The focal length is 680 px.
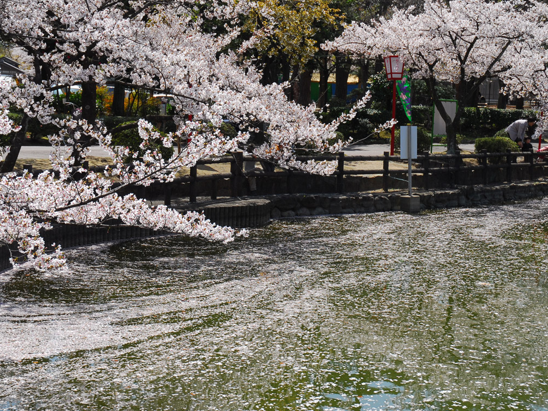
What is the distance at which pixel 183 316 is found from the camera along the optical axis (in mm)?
7023

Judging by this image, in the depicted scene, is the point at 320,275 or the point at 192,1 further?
the point at 192,1

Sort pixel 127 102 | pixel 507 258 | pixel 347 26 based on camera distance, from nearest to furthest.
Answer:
pixel 507 258 < pixel 347 26 < pixel 127 102

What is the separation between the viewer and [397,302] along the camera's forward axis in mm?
7766

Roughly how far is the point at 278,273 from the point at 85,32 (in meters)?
4.15

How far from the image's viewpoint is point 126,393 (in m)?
5.16

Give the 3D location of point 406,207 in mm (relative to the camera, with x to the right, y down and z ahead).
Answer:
(2924, 55, 14991)

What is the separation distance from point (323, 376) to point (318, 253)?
16.0 feet

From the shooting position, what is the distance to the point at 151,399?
5059 millimetres

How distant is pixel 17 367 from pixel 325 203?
9.44 m

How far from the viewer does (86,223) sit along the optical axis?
791cm

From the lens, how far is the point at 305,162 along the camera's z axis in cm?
1371

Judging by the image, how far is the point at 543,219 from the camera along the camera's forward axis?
1412 centimetres

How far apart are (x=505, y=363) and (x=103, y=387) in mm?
3376

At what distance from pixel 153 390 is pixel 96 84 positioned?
850cm

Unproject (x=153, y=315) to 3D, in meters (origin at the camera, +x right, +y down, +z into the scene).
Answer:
(-1.25, 1.14, 7.04)

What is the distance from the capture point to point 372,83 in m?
30.0

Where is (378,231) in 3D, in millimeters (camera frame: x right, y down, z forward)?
(1911, 474, 12408)

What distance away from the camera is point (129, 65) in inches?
403

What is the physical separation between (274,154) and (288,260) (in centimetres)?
297

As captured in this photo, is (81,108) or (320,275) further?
(81,108)

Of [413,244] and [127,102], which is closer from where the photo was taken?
[413,244]

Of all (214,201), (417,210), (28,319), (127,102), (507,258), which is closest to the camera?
(28,319)
